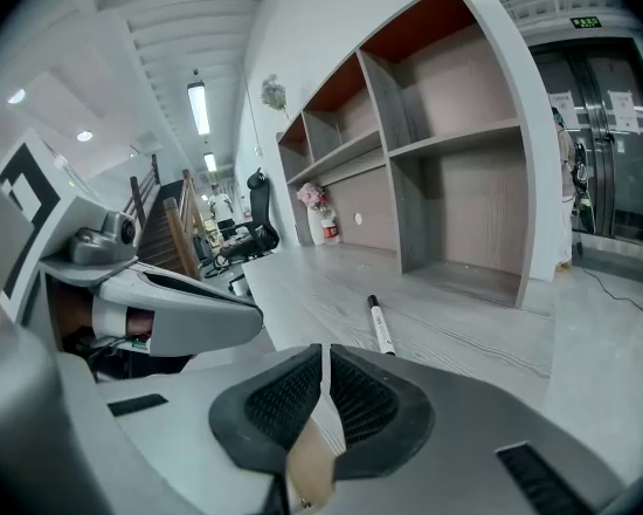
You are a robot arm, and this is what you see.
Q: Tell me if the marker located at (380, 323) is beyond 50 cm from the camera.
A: No.
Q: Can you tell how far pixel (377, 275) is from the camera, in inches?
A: 16.7 in.
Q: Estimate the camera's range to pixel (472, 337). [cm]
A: 17.9 cm.
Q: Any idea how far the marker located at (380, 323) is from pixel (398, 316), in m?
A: 0.038 m.
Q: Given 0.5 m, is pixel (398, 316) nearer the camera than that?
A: Yes.
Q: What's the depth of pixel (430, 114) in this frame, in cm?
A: 30.8 cm.
